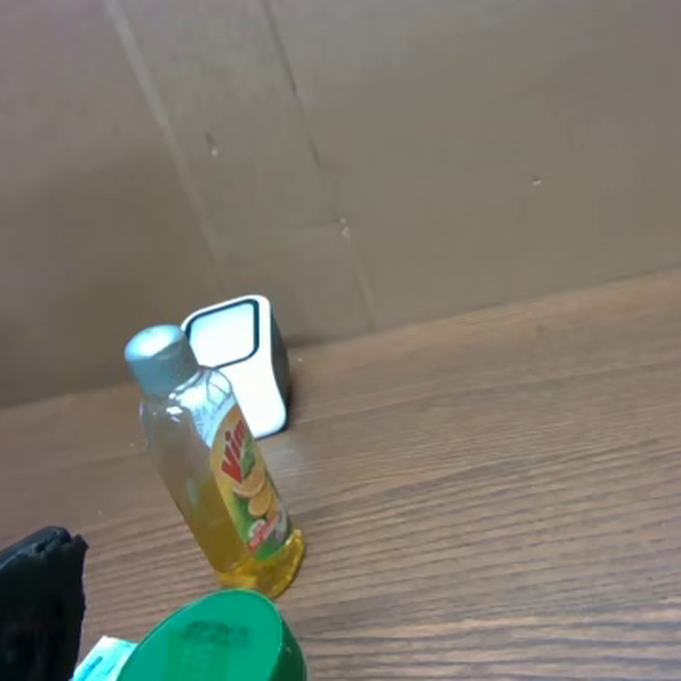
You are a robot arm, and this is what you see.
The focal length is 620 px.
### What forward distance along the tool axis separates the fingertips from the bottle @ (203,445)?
approx. 19.1 centimetres

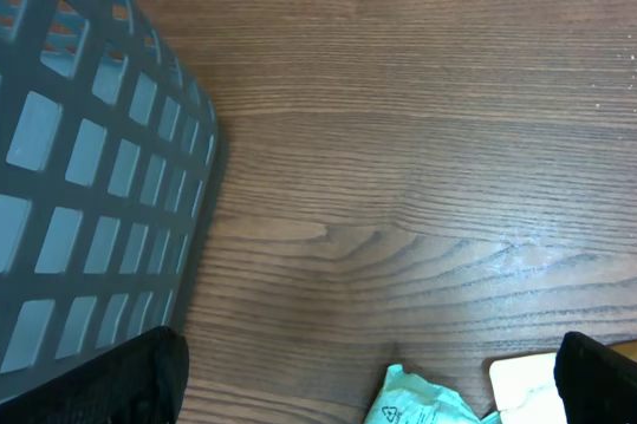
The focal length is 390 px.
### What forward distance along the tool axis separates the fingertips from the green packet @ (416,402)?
approx. 8.9 centimetres

